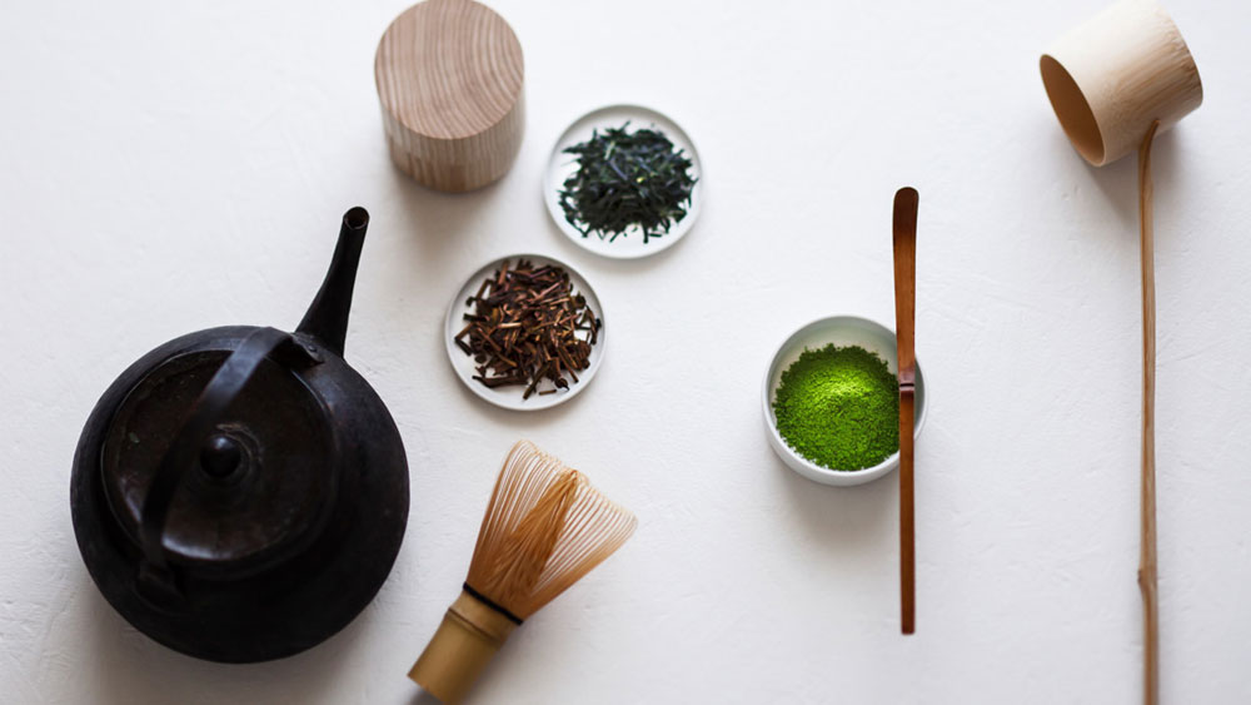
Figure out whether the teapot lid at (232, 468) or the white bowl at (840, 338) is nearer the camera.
The closer one is the teapot lid.
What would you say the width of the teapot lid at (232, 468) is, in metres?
Best guess: 0.090 metres.
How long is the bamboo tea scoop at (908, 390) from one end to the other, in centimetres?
It measures roughly 17.5 centimetres.
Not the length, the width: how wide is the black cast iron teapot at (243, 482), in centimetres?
Something like 12.8 centimetres.
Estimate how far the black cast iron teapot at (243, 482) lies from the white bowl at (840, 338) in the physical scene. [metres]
Around 0.262 metres.
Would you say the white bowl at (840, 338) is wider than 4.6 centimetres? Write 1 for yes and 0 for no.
1
